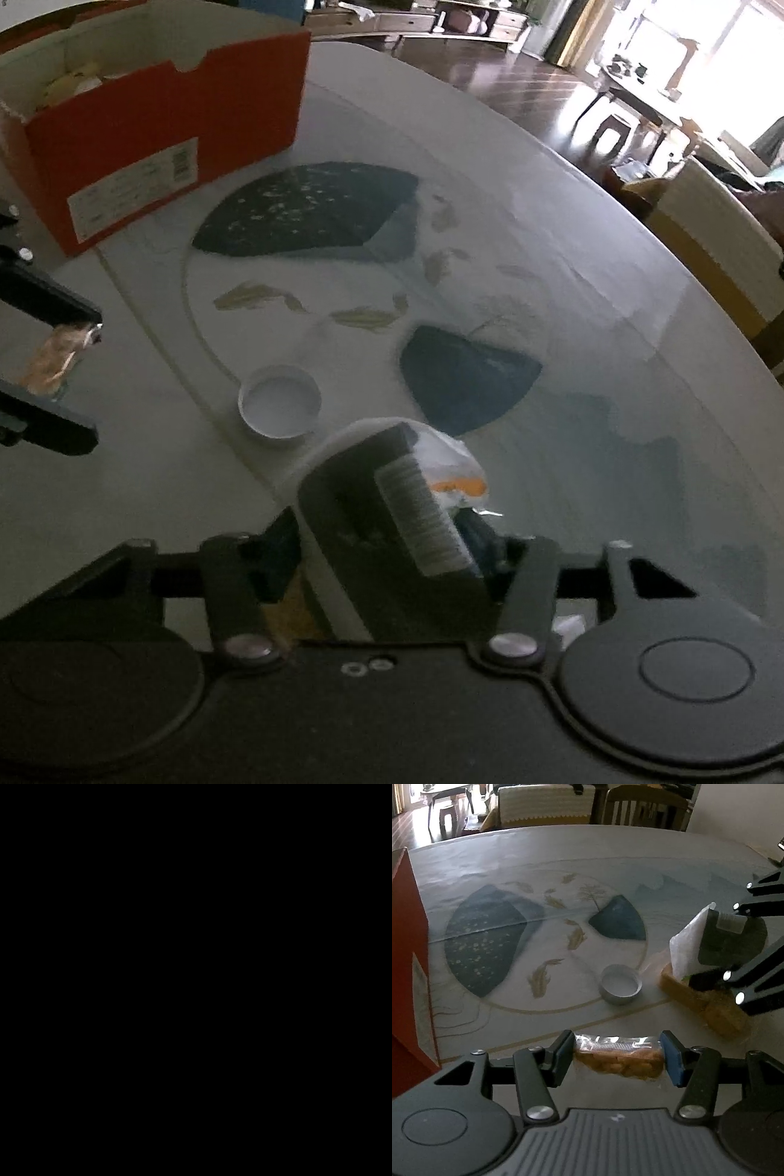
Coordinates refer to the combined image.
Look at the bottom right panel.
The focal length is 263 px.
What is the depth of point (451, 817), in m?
2.168
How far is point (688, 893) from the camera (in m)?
0.400
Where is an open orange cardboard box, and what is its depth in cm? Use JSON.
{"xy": [394, 958], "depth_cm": 12.9}
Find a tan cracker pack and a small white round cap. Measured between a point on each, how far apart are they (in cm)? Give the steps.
Tan cracker pack: at (709, 1010), depth ≈ 23.5 cm
Small white round cap: at (621, 983), depth ≈ 25.3 cm
Offset across the image ≈ 8.6 cm
Depth offset = 25.3 - 23.5 = 1.8 cm
Total distance = sqrt(offset across the image^2 + depth offset^2) = sqrt(8.6^2 + 1.8^2) = 8.8 cm
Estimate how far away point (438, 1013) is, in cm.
19.4
